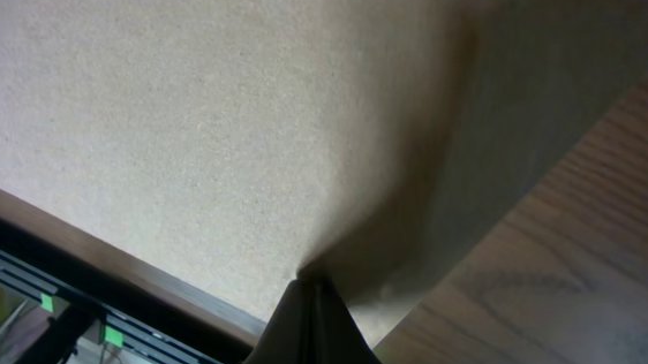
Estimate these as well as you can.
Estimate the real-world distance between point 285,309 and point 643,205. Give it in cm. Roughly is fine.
Around 18 cm
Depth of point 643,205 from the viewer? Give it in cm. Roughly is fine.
Around 17 cm
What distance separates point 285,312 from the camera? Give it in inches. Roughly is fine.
Around 3 in
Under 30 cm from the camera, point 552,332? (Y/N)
Y
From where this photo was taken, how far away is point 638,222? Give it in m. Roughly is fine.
Around 0.18 m
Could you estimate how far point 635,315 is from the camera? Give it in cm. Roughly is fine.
Around 20 cm
